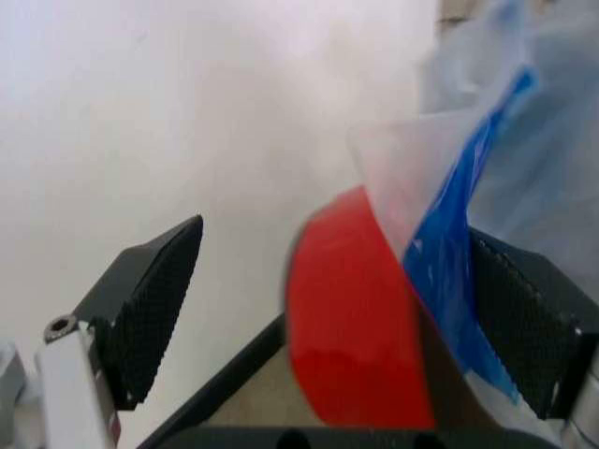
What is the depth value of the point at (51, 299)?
Approximately 12.7 inches.
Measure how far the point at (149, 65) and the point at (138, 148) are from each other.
Best guess: 2.6 inches.
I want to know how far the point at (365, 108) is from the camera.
21.2 inches.
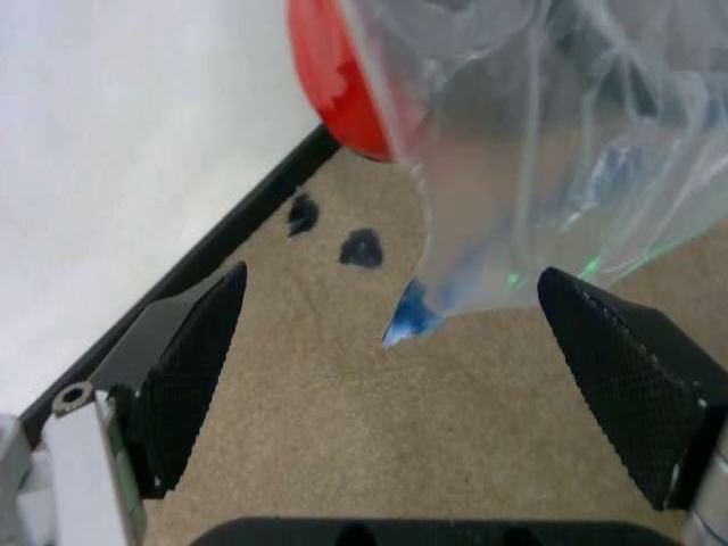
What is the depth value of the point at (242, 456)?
Approximately 18.4 inches.
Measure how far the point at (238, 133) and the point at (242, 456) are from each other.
Best guess: 12.3 inches.
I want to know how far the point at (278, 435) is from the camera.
18.3 inches.
